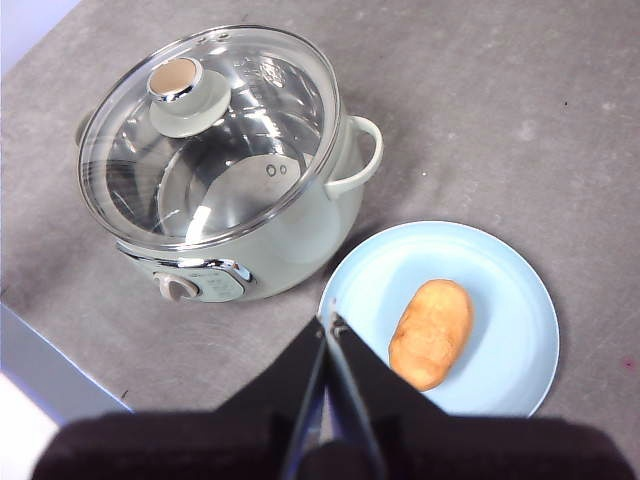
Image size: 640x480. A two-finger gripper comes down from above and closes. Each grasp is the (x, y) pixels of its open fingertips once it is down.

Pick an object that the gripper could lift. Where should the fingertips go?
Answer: [[395, 310], [475, 359]]

